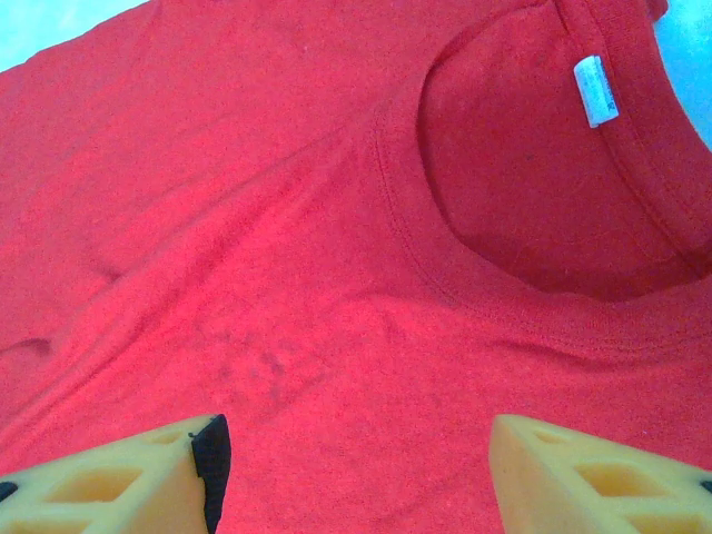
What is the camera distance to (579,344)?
6.59 inches

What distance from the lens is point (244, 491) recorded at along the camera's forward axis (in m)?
0.21

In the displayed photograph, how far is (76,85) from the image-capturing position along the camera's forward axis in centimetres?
31.7

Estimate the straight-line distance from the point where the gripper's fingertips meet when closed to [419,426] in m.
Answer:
0.10

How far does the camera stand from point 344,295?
207mm

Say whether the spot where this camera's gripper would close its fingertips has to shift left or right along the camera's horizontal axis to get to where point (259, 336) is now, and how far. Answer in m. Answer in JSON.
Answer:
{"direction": "left", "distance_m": 0.049}

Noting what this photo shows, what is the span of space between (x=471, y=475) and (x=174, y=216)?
0.683 feet

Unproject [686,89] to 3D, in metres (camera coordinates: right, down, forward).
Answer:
(0.130, -0.072, 0.171)

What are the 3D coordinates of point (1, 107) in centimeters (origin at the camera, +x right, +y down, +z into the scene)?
(-28.4, -13.2, 34.7)

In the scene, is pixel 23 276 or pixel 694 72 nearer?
pixel 694 72

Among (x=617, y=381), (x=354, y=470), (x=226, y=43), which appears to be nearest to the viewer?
(x=617, y=381)

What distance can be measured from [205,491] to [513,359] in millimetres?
131

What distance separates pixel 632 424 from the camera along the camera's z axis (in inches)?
6.15

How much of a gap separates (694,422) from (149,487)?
0.17 metres

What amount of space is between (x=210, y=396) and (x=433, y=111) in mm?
179

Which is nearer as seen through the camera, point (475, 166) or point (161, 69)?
point (475, 166)

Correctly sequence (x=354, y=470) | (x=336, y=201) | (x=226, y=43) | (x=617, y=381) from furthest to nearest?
(x=226, y=43) → (x=336, y=201) → (x=354, y=470) → (x=617, y=381)

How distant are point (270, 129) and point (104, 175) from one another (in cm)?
12.8

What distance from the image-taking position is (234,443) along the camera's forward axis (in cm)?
21.3

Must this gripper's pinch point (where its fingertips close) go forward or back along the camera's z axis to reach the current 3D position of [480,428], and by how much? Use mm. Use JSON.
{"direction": "forward", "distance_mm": 81}

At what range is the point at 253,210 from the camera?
9.27 inches

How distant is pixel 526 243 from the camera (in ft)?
0.59

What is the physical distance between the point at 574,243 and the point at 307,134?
5.58 inches

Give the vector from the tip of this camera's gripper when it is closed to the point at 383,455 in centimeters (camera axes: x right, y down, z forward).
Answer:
(1.1, 4.3, 9.3)

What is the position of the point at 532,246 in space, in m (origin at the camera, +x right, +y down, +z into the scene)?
(0.073, -0.010, 0.180)

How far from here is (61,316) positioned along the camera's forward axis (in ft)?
0.91

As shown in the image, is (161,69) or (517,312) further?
(161,69)
